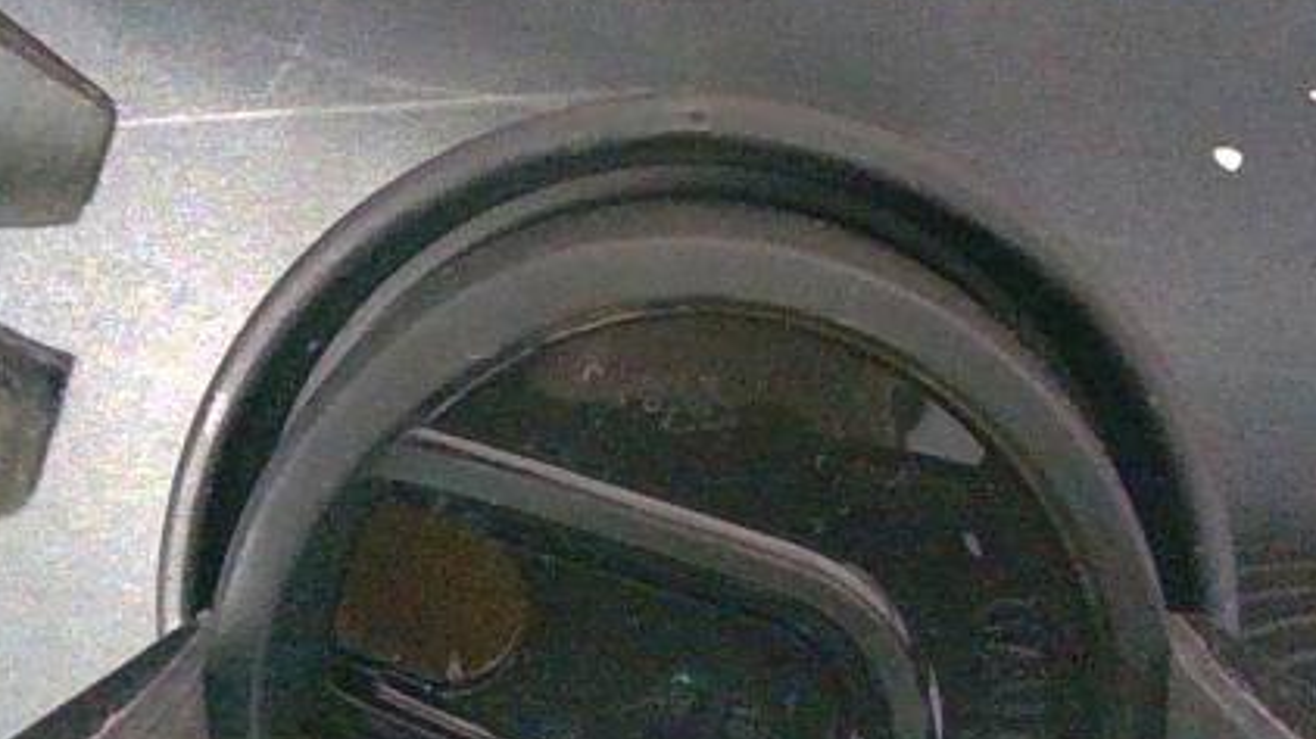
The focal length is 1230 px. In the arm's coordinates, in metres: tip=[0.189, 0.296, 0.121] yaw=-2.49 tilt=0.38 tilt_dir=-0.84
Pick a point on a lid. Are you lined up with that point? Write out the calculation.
Lid: at (672, 597)
Where the gripper would land: (693, 684)
Offset right in the image ≈ -0.001 m
Offset up in the image ≈ 0.010 m
Image right, in the arm's axes = (cos(yaw), sin(yaw)) = (cos(-2.49), sin(-2.49)) = (-0.795, -0.606)
Image up, in the arm's axes = (-sin(yaw), cos(yaw)) = (0.606, -0.795)
Move = offset right · image right + offset up · image up = -0.001 · (-0.795, -0.606) + 0.010 · (0.606, -0.795) = (0.007, -0.007) m
New position = tip + move = (0.189, 0.296) + (0.007, -0.007) = (0.196, 0.289) m
Length of the move = √(0.007² + (-0.007)²) = 0.010 m
Lined up (within 0.02 m)? 0.010 < 0.02, so yes
